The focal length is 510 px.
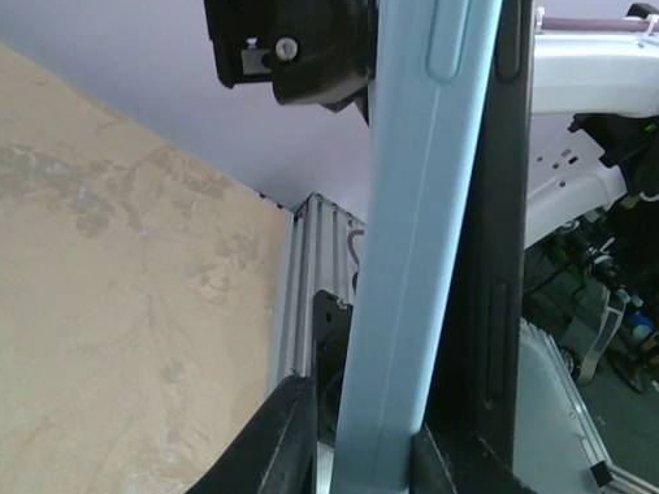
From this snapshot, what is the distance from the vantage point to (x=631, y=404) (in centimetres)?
302.1

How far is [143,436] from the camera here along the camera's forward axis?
1.235ft

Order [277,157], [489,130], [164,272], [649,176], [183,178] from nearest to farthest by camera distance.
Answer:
[489,130] → [649,176] → [164,272] → [183,178] → [277,157]

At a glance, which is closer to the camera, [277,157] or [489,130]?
[489,130]

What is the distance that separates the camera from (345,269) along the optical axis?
2.326ft

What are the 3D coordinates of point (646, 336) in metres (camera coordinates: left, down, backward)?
(-2.253, 0.633, -3.525)

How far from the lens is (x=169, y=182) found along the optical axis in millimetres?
599

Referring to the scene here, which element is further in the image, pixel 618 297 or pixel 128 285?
pixel 618 297

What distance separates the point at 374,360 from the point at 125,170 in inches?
21.93

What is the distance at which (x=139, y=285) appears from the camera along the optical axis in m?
0.469

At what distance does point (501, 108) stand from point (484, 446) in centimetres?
4.5

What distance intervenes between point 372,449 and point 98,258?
441 mm

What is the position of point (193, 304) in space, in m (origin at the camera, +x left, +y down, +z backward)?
(0.130, 0.055, -0.493)

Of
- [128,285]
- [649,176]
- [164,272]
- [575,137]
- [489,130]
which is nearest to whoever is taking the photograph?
[489,130]

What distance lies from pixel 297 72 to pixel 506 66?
0.100 metres

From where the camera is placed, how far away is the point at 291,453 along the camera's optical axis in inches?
2.92

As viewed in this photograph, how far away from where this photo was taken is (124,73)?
0.671 metres

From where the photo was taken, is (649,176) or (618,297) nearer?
(649,176)

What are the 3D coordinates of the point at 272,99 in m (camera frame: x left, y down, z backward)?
(0.079, -0.206, -0.702)

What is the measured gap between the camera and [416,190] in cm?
6.1

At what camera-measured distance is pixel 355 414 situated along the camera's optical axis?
0.237ft

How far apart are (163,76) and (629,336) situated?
3.812m

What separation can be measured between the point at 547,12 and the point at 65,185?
23.62 inches
